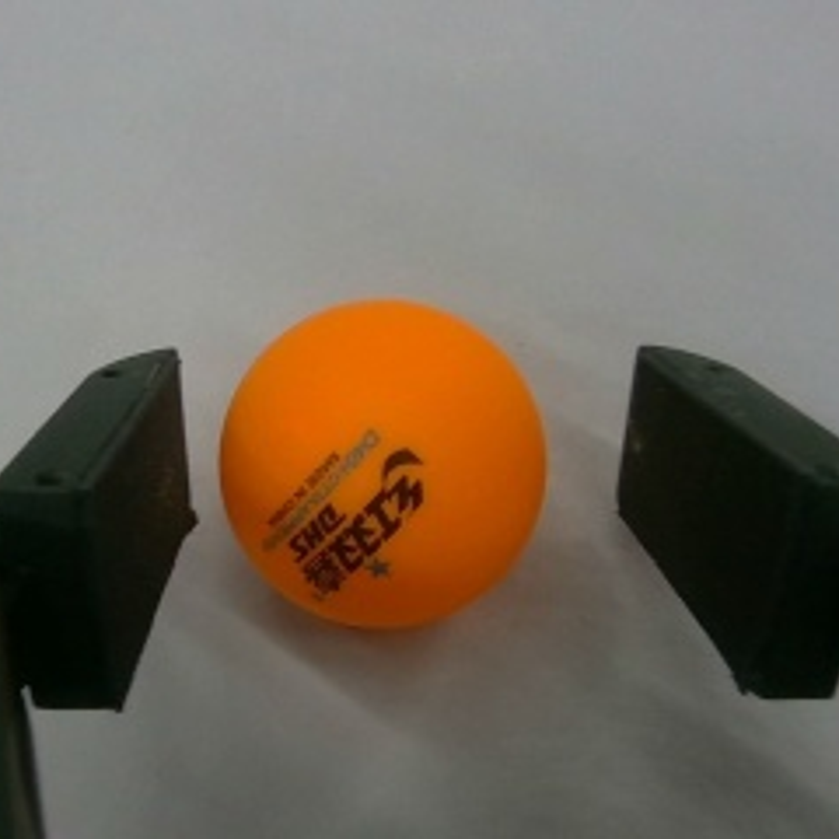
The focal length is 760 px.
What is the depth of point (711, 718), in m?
0.098
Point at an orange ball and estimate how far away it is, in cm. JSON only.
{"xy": [382, 445], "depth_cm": 7.7}
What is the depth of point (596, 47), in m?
0.146
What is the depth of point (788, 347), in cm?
11.8
